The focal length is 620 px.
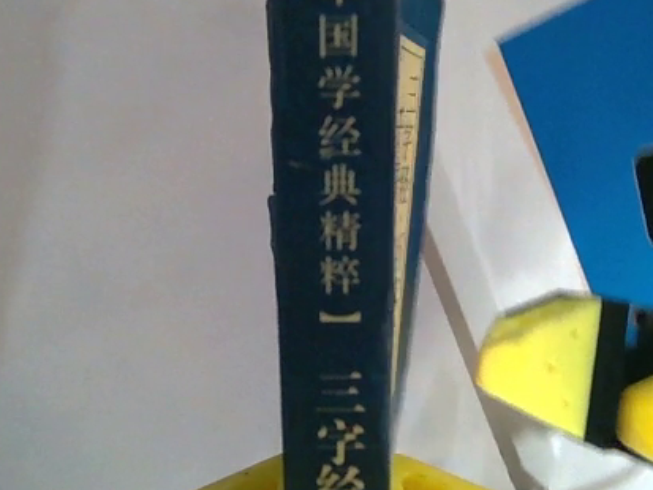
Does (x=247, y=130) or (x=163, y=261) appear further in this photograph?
(x=247, y=130)

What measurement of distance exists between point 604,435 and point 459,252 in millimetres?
463

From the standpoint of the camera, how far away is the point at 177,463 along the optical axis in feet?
1.127

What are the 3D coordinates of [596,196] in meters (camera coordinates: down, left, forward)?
(-0.048, -0.269, 0.615)

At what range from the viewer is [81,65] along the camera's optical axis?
0.373 metres

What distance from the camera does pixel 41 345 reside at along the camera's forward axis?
304 millimetres

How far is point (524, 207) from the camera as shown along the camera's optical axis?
653mm

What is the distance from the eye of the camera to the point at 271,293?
446 millimetres

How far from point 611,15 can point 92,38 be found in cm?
45.4

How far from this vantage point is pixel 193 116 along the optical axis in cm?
43.6

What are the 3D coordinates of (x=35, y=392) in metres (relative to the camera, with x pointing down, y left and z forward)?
(0.071, 0.139, 0.295)

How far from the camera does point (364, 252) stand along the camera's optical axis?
50 mm

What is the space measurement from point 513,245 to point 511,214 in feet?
0.114

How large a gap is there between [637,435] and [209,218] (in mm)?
311

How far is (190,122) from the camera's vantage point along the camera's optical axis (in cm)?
43.1

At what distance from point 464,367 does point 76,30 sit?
476 millimetres

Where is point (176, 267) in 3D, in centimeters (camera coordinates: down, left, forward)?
(1.4, 9.3, 38.4)

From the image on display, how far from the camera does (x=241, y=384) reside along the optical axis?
15.62 inches

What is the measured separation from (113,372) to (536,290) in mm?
481

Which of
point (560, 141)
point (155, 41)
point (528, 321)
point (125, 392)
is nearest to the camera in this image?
point (528, 321)

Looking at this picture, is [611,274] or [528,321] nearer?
[528,321]

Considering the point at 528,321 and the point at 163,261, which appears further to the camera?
the point at 163,261

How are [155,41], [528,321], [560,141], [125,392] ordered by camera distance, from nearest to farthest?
1. [528,321]
2. [125,392]
3. [155,41]
4. [560,141]
